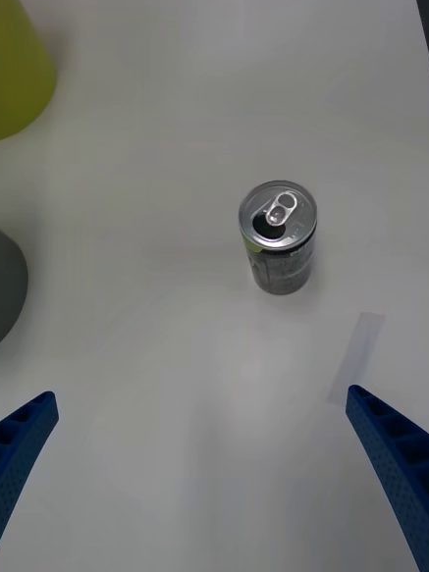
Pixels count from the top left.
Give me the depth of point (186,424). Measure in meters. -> 0.325 m
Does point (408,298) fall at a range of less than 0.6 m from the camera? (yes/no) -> Yes
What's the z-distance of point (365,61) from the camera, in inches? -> 16.1 in
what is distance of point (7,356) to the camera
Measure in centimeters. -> 37.9 cm
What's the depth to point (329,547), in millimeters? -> 278 mm
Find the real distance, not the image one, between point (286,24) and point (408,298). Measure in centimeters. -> 34.3 cm
